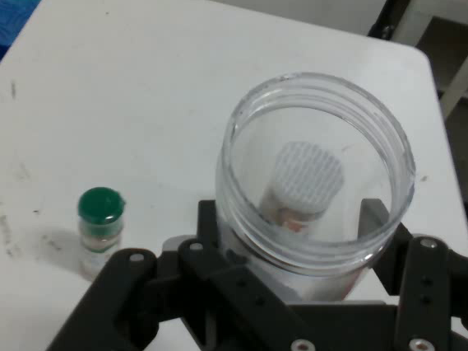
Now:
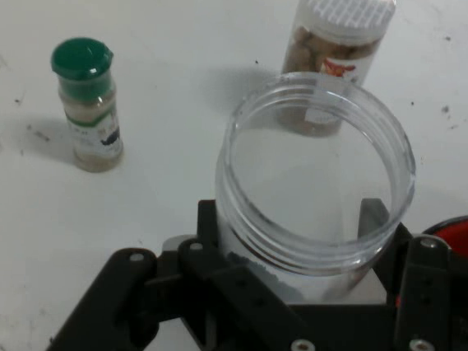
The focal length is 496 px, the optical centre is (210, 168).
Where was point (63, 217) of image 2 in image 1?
hidden
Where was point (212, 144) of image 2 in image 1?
hidden
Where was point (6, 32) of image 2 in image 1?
[31, 145]
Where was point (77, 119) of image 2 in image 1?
[90, 247]
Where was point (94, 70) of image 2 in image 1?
[109, 217]
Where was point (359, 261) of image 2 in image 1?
moved
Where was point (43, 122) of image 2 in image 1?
[56, 232]
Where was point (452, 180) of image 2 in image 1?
hidden
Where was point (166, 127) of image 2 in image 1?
[157, 244]
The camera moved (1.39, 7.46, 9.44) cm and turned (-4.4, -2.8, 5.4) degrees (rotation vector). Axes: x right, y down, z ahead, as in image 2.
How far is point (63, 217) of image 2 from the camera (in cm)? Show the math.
In image 1: hidden, so can't triangulate
Depth by eye ≈ 35.7 cm
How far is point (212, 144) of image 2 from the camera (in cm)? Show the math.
In image 1: hidden, so can't triangulate
Depth by eye ≈ 40.2 cm
